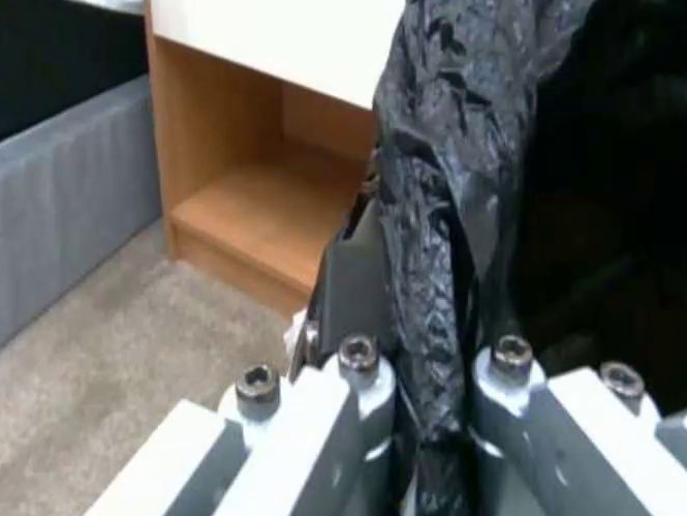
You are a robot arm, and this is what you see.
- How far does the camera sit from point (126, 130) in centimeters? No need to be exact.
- approx. 78 cm
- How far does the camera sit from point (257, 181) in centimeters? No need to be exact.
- approx. 85 cm
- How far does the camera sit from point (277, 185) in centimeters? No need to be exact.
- approx. 85 cm
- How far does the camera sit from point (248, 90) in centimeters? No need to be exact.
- approx. 86 cm
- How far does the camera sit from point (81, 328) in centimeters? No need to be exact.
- approx. 68 cm
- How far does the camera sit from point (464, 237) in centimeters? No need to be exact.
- approx. 10 cm
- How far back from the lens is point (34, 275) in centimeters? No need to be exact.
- approx. 68 cm
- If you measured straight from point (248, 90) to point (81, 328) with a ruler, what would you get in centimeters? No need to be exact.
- approx. 39 cm
